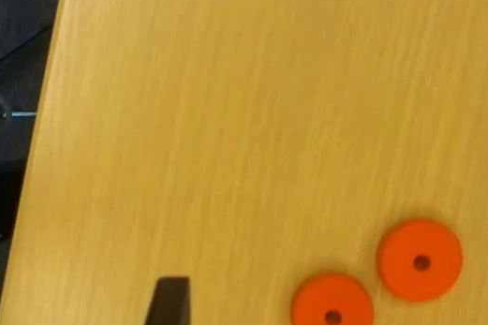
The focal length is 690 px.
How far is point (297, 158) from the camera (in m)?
0.306
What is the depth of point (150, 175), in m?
0.309
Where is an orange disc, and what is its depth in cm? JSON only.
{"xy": [333, 304], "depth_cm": 30.5}
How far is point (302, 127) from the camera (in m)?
0.304
